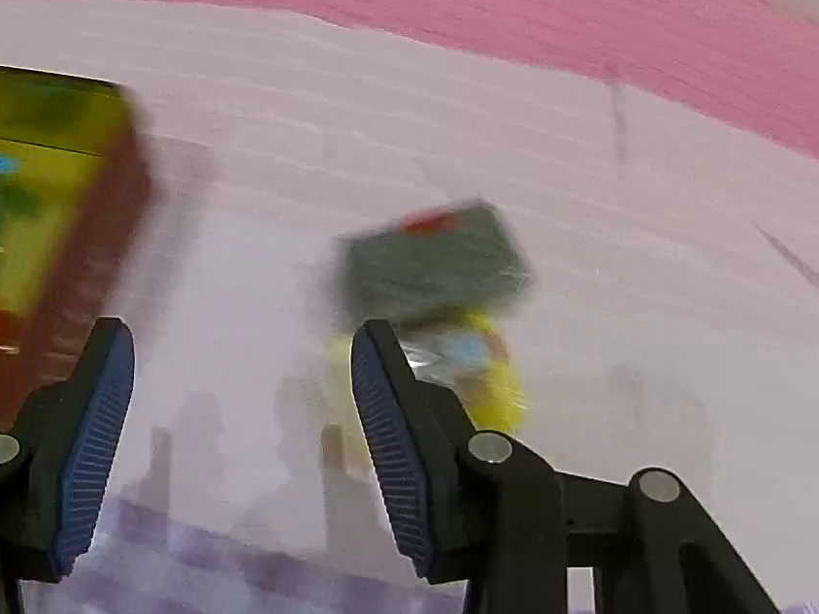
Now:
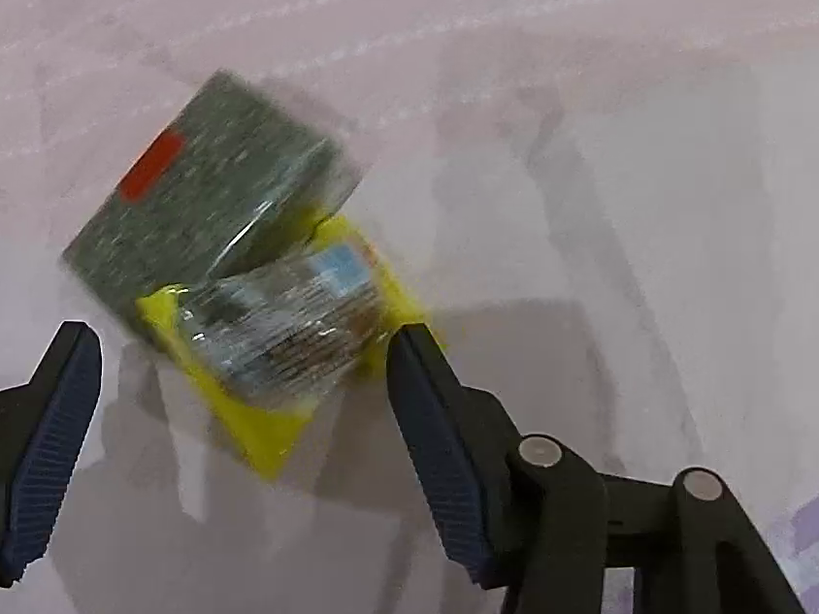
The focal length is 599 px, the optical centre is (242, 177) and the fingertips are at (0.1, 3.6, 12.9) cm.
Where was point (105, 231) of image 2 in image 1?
[380, 244]
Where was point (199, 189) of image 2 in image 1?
[452, 254]
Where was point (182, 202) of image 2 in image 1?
[439, 250]
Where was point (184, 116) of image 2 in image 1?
[460, 211]
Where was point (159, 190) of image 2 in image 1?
[431, 240]
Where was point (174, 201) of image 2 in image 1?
[434, 247]
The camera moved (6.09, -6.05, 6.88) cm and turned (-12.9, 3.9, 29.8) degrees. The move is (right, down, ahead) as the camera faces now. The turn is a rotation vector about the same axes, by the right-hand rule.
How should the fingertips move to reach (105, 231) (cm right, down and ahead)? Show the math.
Match in image 1: (380, 244)
Lens distortion: small
Without the rotation = (380, 244) rotated by (12.9, -3.9, -29.8) degrees = (321, 47)
Shift in x = 321 − 105 = 216 px
Pixels from centre = 321 − 242 = 79 px
Depth = (focal length × move right − pixels from centre × move ahead) / shift = (599 × 6.09 − 79 × 6.88) / 216 = (3647.91 − 543.52) / 216 = 3104.39 / 216 = 14.4 cm
Right of the camera = (x − centre x) × depth / focal length = (105 − 242) × 14.4 / 599 = -3.3 cm
Down from the camera = (y − centre y) × depth / focal length = (231 − 177) × 14.4 / 599 = 1.3 cm
From the fingertips = (right, down, depth) − fingertips = (-3.3, 1.3, 14.4) − (0.1, 3.6, 12.9) = (-3.4, -2.3, 1.5) cm
Would the fingertips close on that exact spot? no
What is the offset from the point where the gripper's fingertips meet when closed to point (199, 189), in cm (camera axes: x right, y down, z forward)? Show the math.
Match in image 1: (452, 254)
Lens distortion: too large to triangulate
Depth by eye ≈ 13.7 cm
Right of the camera = (x − centre x) × depth / focal length = (199 − 242) × 13.7 / 599 = -1.0 cm
Down from the camera = (y − centre y) × depth / focal length = (189 − 177) × 13.7 / 599 = 0.3 cm
From the fingertips = (right, down, depth) − fingertips = (-1.0, 0.3, 13.7) − (0.1, 3.6, 12.9) = (-1.1, -3.3, 0.8) cm
Would the fingertips close on that exact spot? no
